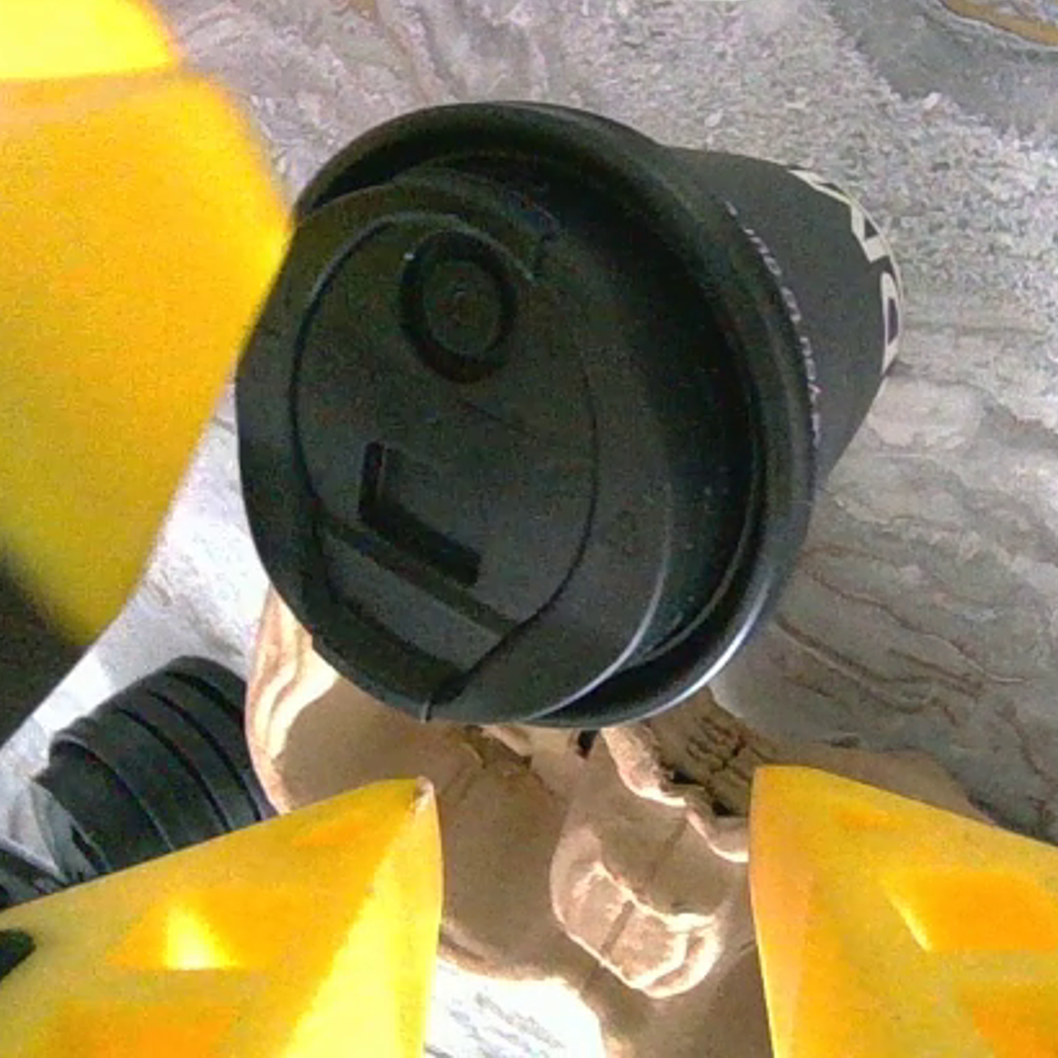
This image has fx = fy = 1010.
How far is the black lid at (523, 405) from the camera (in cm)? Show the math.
True span: about 7.7 cm
Edge pixels: (523, 107), (523, 718)
Span in pixels = 718 - 107 = 611 px
Depth = focal length * true span / span in pixels = 1010 * 7.7 / 611 = 12.7 cm
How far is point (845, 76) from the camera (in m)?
0.207
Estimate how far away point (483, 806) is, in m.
0.260
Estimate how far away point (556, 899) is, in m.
0.219
